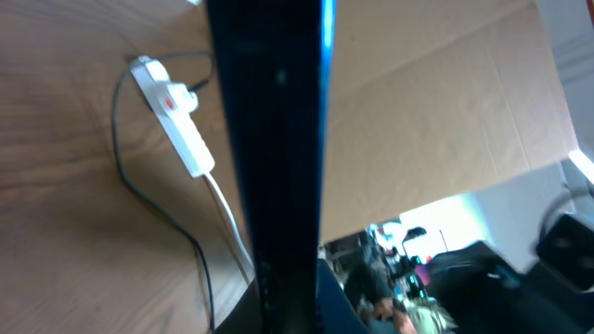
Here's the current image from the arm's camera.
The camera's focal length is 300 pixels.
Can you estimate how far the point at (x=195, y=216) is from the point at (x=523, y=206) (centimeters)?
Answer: 348.1 cm
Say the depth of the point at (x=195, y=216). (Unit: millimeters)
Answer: 482 mm
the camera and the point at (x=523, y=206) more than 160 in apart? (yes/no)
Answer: no
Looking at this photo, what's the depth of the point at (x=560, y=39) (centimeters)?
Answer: 238.6 cm
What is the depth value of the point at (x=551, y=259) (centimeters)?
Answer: 20.5 cm
